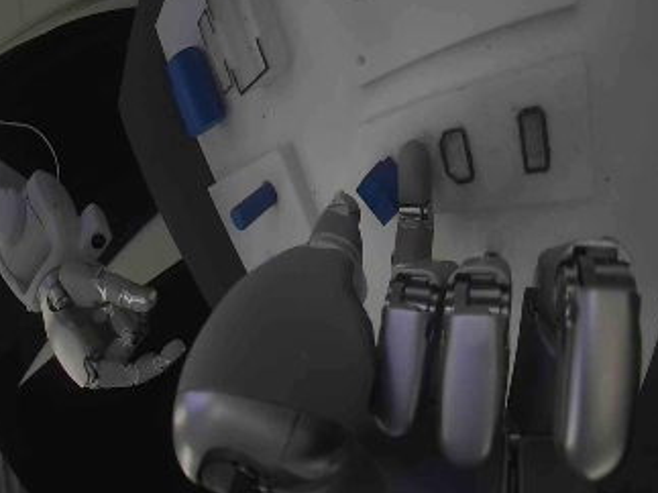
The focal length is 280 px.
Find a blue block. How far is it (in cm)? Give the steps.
Pixel: (194, 88)
Opposite edges: (182, 52), (207, 129)
Size in the image = √((207 − 182)² + (129 − 52)²) = 81 px
True size ≈ 6.2 cm
Depth = focal length × true size ÷ size in the image = 280 × 6.2 ÷ 81 = 21.4 cm
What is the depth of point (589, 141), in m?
0.092
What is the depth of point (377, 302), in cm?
23.2
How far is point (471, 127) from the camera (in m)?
0.120
